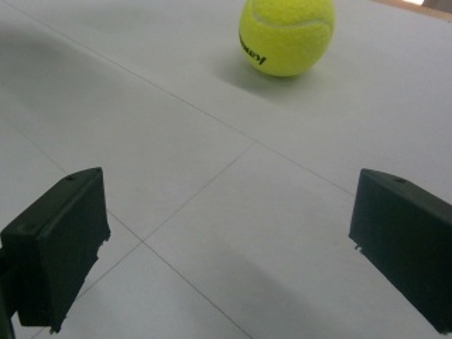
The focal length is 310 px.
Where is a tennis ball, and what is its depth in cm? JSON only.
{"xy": [287, 26], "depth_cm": 19.0}
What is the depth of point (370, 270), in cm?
13.4
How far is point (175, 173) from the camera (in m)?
0.17
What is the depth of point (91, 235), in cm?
9.0
